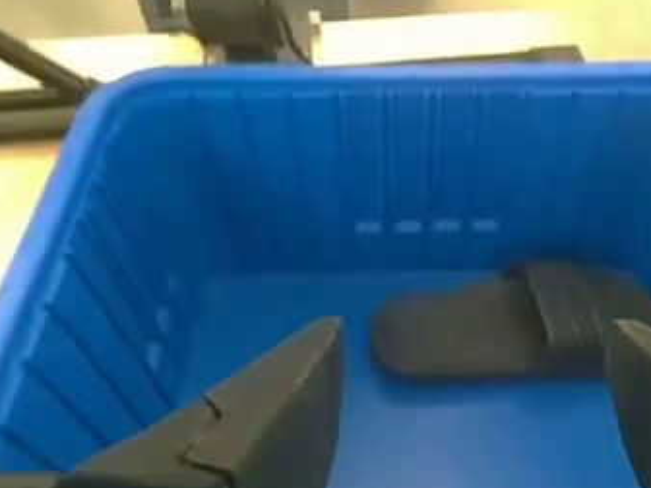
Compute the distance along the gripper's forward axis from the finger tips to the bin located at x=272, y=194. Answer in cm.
36.9 cm
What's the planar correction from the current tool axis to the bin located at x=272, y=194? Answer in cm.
left 11.9 cm, down 6.7 cm
